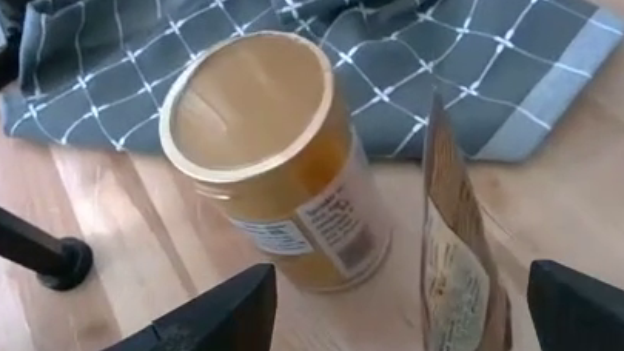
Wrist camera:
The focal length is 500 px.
The depth of point column 108, row 196 is 31.4cm.
Along the camera's viewing axis, point column 265, row 293 is 9.4cm out.
The z-distance from the camera to point column 275, row 73 is 16.5cm.
